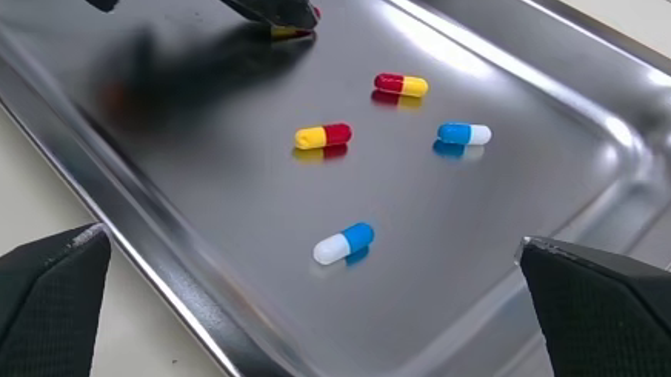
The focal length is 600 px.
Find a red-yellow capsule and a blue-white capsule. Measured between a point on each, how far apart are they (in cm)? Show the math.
Red-yellow capsule: pixel (388, 82), depth ≈ 23.5 cm
Blue-white capsule: pixel (464, 134), depth ≈ 21.7 cm
Offset in the image plane ≈ 3.3 cm
Depth offset = 23.5 - 21.7 = 1.8 cm
Distance = √(offset in the image plane² + depth offset²) = √(3.3² + 1.8²) = 3.8 cm
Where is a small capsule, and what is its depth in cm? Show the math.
Pixel: (354, 239)
Opposite edges: (314, 259), (371, 231)
Size in pixels = √((371 - 314)² + (259 - 231)²) = 64 px
Actual size ≈ 2.0 cm
Depth = focal length × actual size / size in pixels = 600 × 2.0 / 64 = 18.8 cm
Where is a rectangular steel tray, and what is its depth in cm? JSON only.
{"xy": [402, 357], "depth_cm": 16.1}
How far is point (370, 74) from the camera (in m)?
0.246
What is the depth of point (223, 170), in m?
0.203
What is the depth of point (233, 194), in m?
0.196
